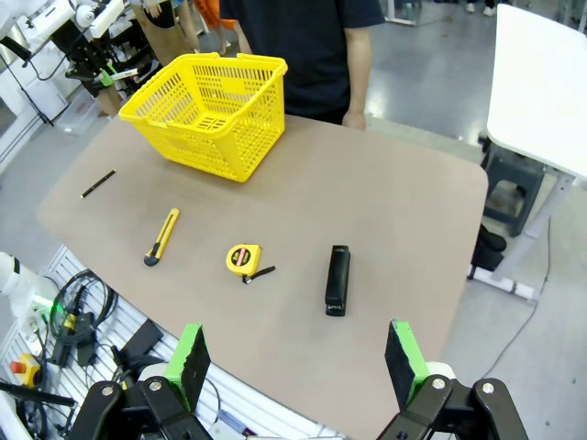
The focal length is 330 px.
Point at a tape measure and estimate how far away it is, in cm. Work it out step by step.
Position in the image: (243, 257)
Edge pixels: (236, 246), (257, 276)
Size in pixels = √((257 - 236)² + (276 - 246)²) = 37 px
Physical size ≈ 7.1 cm
Distance from the camera = focal length × physical size / size in pixels = 330 × 7.1 / 37 = 63.3 cm
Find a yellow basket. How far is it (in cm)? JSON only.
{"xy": [211, 114], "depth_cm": 89.0}
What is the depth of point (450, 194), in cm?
62.3
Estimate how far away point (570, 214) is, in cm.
145.1
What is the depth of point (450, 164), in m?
0.662
